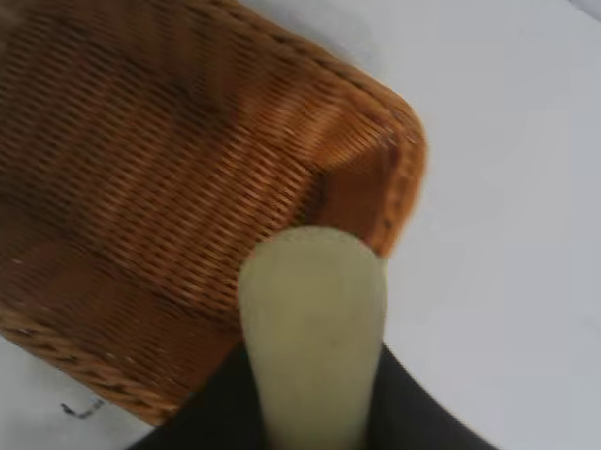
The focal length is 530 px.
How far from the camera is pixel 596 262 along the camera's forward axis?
34.4cm

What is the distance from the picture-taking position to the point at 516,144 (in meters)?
0.34

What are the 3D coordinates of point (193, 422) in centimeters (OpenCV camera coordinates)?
(-1.5, 2.8, 7.6)

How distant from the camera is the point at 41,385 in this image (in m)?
0.33

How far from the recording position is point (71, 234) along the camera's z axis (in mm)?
329

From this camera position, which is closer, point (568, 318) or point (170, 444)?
point (170, 444)

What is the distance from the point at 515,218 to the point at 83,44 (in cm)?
29.4

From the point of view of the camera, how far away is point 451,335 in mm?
338

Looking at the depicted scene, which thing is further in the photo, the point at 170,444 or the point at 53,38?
the point at 53,38

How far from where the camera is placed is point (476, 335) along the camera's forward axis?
339mm

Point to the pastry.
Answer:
(310, 340)

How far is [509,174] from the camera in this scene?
0.34 metres

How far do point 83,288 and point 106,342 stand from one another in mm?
47

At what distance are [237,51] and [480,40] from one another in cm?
16.8

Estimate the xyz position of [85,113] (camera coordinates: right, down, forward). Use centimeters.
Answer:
(-13.3, -6.9, 33.2)

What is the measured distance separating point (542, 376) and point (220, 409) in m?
0.32

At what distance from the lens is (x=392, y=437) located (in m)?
0.07
